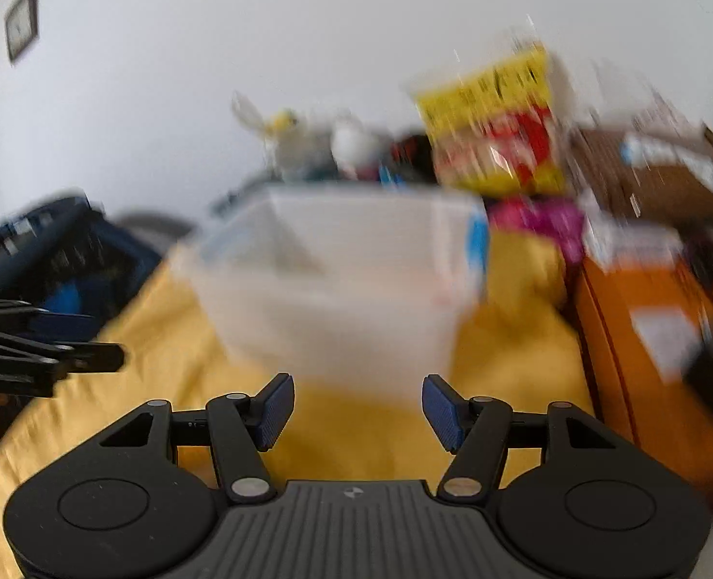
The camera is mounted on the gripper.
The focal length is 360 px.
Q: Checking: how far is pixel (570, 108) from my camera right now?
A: Approximately 418 millimetres.
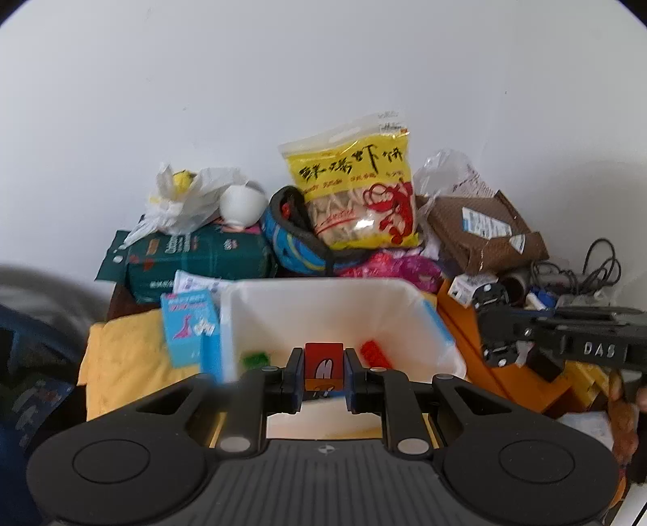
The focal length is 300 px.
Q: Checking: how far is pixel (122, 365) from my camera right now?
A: Approximately 342 millimetres.
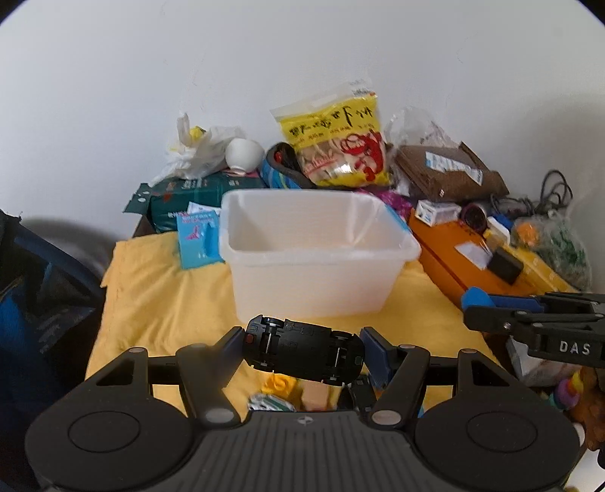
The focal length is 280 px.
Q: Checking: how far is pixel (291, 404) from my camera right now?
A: Approximately 274 millimetres.
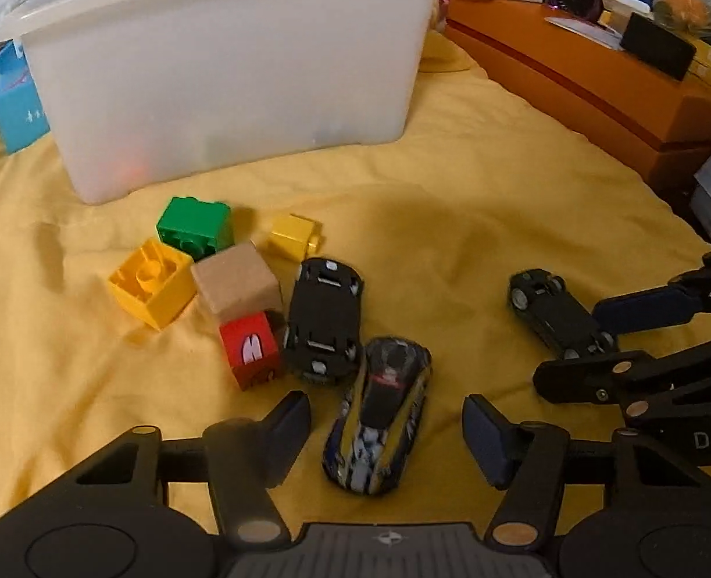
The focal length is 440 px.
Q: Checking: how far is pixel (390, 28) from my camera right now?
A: Approximately 227 millimetres.
